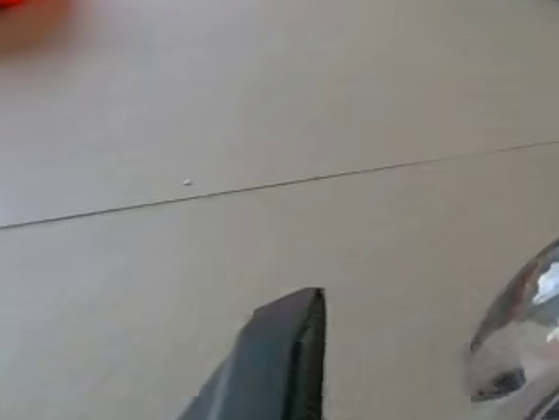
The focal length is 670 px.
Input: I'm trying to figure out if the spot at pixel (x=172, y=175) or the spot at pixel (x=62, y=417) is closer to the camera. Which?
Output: the spot at pixel (x=62, y=417)
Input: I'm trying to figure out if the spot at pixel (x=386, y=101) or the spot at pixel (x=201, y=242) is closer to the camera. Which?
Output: the spot at pixel (x=201, y=242)
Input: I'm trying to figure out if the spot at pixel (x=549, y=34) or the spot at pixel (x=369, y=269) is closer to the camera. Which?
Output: the spot at pixel (x=369, y=269)
